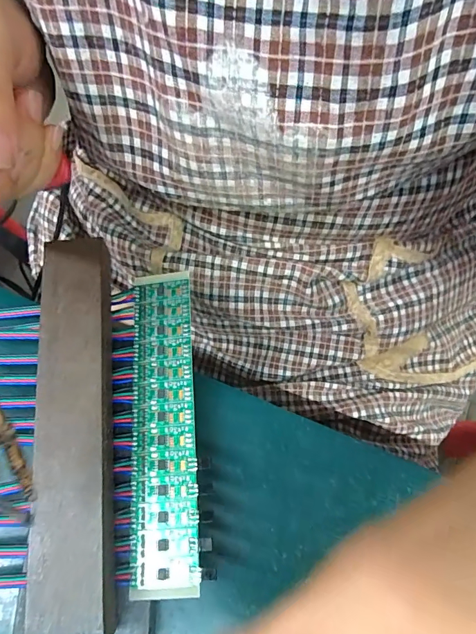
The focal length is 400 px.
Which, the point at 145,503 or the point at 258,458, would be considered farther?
the point at 258,458

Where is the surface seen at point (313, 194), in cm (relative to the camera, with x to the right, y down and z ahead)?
(3.8, -6.0, 20.9)

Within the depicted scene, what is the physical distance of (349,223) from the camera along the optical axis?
0.26 m

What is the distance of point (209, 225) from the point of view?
0.889 ft

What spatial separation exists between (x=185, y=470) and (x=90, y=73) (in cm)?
19.0

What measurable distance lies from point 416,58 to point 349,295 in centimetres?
16.0

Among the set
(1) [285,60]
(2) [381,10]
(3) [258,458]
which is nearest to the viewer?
(2) [381,10]

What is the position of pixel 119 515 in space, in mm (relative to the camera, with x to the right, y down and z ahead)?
(-57, 95, 183)

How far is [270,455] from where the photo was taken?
0.700 feet

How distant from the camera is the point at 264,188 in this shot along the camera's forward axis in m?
0.21

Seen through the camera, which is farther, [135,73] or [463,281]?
[463,281]

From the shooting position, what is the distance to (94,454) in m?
0.18

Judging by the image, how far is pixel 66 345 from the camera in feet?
0.65

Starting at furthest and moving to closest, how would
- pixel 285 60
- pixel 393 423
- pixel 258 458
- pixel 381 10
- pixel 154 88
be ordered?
pixel 393 423 > pixel 258 458 > pixel 154 88 > pixel 285 60 > pixel 381 10

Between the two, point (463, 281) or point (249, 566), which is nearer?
point (249, 566)

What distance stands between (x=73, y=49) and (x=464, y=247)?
27.8 centimetres

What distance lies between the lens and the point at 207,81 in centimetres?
16.8

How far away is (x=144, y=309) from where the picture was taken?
9.02 inches

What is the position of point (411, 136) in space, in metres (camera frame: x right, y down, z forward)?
(0.072, -0.074, 0.176)

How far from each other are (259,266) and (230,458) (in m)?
0.12

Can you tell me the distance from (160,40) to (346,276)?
16.7 centimetres

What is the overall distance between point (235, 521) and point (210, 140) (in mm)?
187

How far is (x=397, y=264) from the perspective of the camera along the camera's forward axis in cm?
27.8
